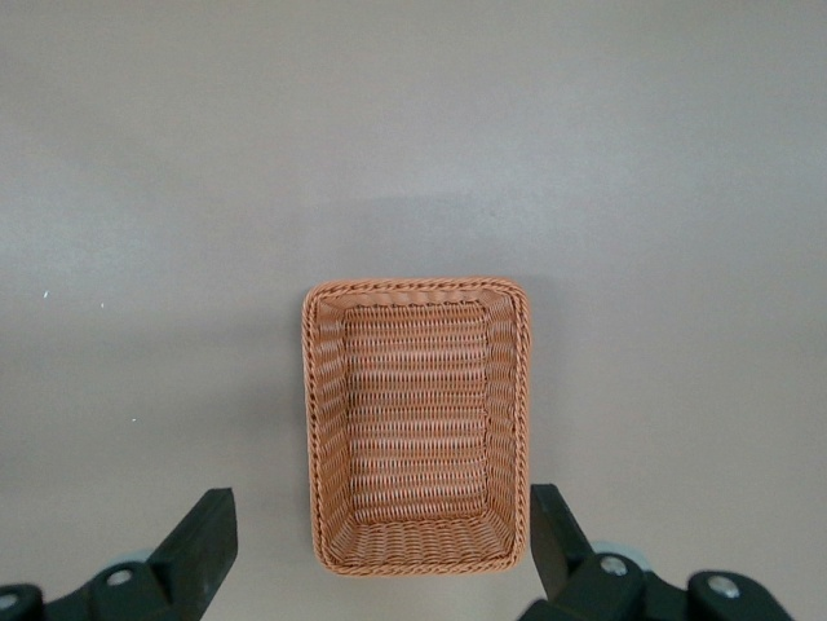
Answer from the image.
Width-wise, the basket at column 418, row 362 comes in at 23.9 cm.
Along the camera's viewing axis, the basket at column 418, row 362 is 59.7 cm out.
